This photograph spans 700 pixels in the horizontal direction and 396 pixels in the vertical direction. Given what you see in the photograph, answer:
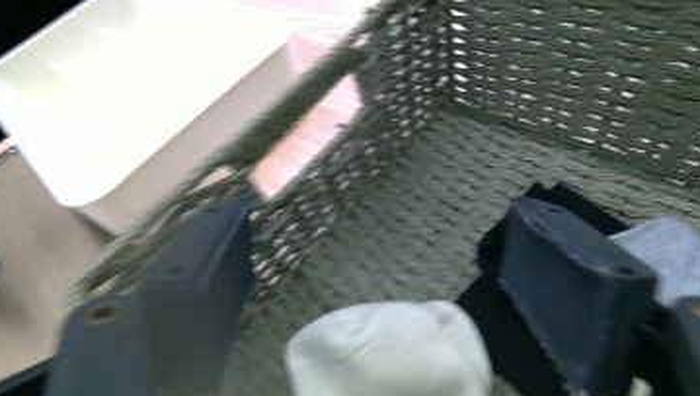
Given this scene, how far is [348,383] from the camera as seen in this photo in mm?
190

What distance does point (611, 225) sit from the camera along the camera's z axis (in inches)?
9.08

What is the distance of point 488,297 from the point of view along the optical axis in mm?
225

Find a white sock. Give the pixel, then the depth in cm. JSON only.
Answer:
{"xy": [387, 365], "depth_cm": 19.1}

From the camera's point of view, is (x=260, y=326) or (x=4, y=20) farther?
(x=4, y=20)

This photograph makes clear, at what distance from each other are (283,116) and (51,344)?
0.800ft

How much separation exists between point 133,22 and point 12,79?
134 millimetres

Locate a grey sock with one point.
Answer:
[685,258]

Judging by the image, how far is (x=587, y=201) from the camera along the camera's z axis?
0.785 ft

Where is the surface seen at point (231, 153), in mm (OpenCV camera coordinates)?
(-53, -20, 187)

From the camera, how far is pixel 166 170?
27.6 centimetres

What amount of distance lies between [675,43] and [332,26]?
312 millimetres

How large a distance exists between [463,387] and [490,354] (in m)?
0.03

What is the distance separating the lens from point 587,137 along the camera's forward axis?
10.58 inches

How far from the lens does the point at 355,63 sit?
0.22m

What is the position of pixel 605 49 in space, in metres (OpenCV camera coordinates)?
(0.133, -0.077, 0.222)

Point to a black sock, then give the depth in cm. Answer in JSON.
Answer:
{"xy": [504, 340], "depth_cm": 21.3}

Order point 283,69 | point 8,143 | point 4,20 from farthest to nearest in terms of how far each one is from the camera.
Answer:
point 4,20 → point 8,143 → point 283,69

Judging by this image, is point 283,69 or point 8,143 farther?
point 8,143

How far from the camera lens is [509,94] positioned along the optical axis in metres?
0.28
